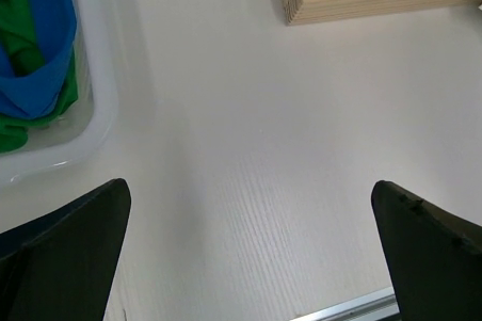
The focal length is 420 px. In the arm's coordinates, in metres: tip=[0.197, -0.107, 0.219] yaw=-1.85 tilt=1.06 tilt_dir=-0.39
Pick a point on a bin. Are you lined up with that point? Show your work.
Bin: at (103, 71)
Spot straight below the gripper: (207, 206)
Gap right in the image ≈ -0.074 m
Gap up in the image ≈ 0.078 m
Image right, in the arm's axes = (cos(yaw), sin(yaw)) = (cos(-1.85), sin(-1.85)) = (-0.276, -0.961)
Image up, in the arm's axes = (-sin(yaw), cos(yaw)) = (0.961, -0.276)
Move = gap right × image right + gap up × image up = -0.074 × (-0.276, -0.961) + 0.078 × (0.961, -0.276) = (0.095, 0.050) m
Target = tip + move = (0.197, -0.107) + (0.095, 0.050) = (0.292, -0.057) m
Length of the move = √(0.095² + 0.050²) = 0.107 m
Lined up (within 0.02 m)? 0.107 ≥ 0.02, so no
